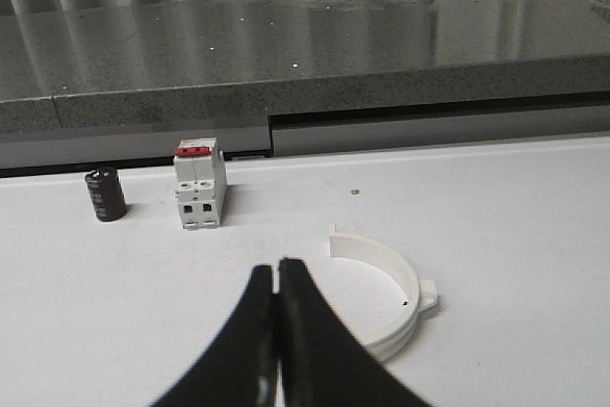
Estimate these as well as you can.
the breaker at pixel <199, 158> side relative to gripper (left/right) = left
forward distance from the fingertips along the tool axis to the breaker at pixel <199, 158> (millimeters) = 336
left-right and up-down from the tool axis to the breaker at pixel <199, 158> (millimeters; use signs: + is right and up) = [-73, -89]
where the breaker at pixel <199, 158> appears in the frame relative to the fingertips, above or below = above
